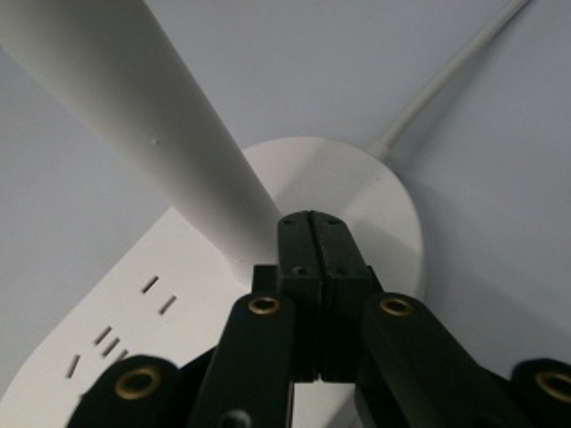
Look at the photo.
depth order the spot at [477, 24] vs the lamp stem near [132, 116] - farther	the spot at [477, 24]
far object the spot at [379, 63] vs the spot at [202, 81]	the spot at [202, 81]
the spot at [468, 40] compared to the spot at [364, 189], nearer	the spot at [364, 189]
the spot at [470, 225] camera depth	0.148 m
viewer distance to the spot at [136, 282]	0.145 m
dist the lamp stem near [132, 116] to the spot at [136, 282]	0.094 m
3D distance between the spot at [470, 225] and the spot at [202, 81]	0.181 m
